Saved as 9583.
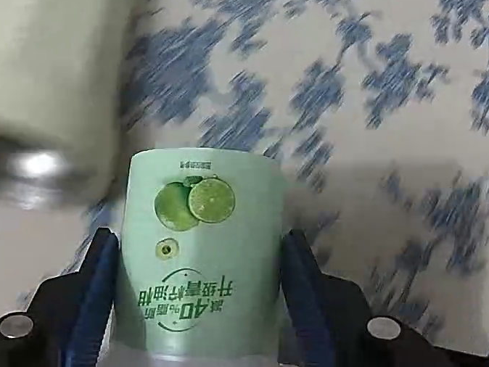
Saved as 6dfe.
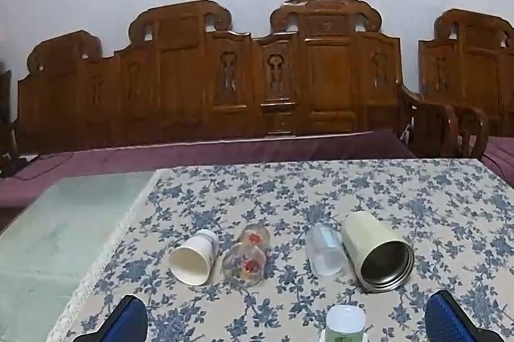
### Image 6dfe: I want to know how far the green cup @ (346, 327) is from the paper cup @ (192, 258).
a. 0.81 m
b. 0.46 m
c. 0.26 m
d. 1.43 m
c

